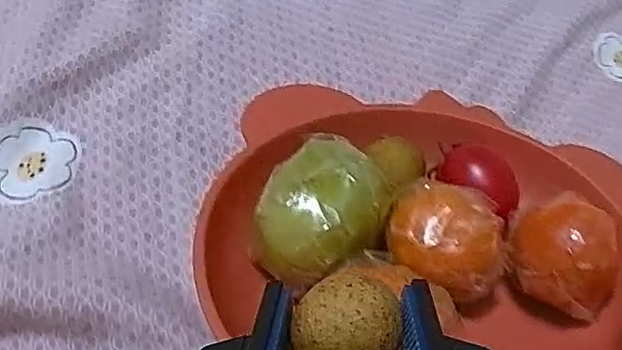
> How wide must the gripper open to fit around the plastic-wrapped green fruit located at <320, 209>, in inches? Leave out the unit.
1.8
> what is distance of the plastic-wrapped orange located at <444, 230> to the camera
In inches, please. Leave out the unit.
6.8
